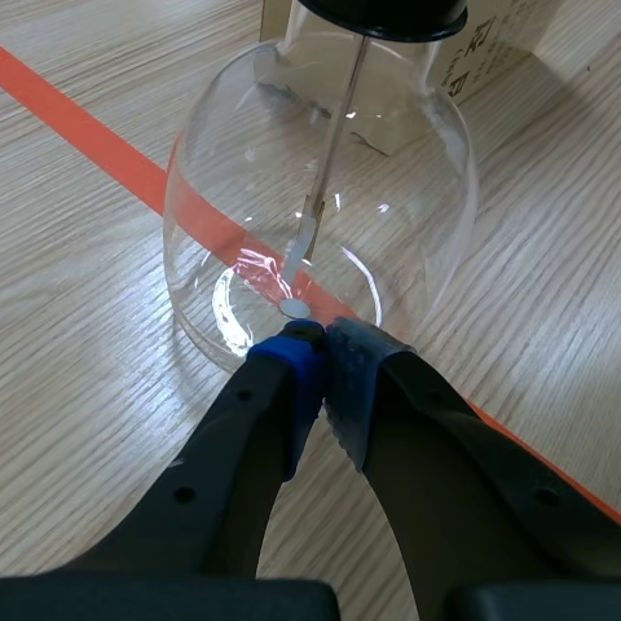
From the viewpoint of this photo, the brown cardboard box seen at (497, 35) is 26 cm away.
